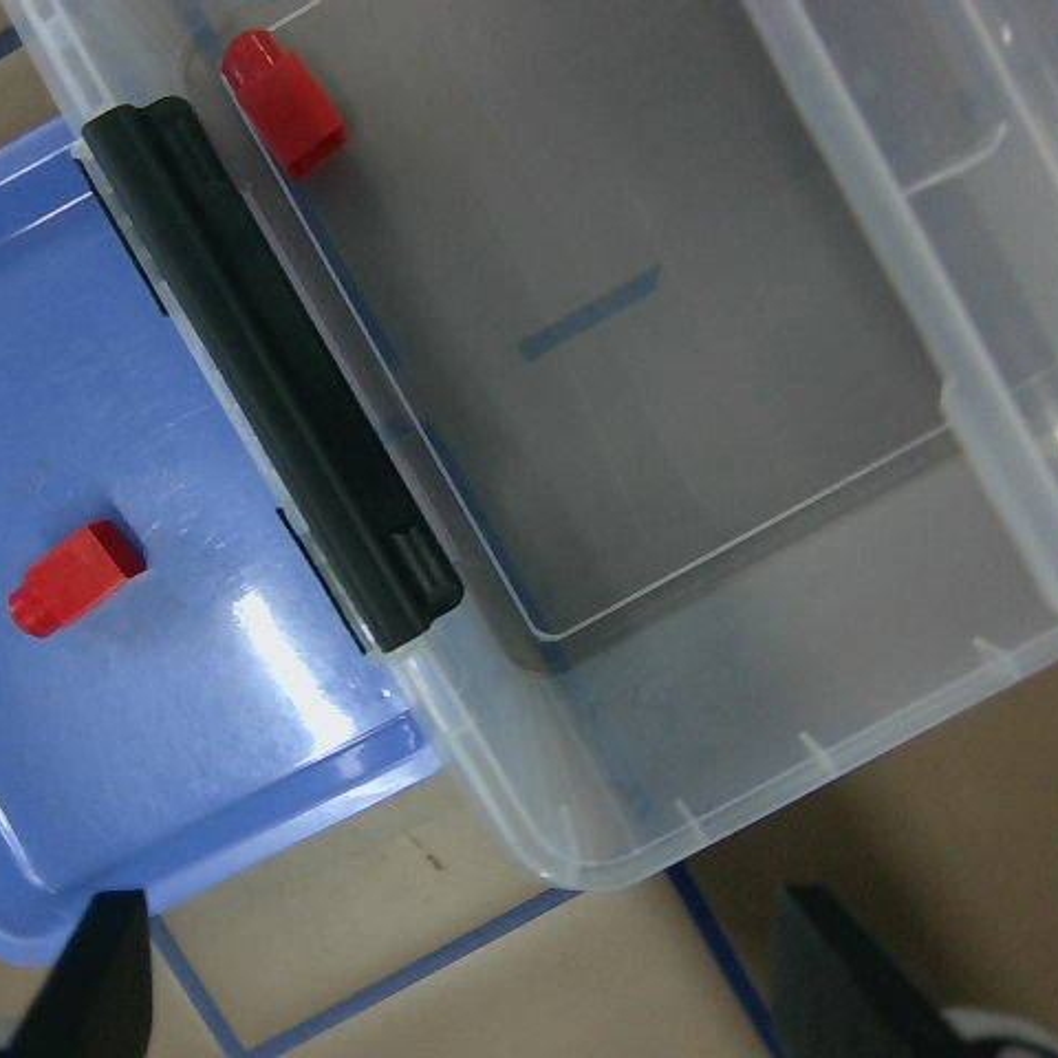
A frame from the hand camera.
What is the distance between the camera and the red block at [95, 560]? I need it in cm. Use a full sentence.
The distance between the lens and the red block at [95, 560] is 45.6 cm.
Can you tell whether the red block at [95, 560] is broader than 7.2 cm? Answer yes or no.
no
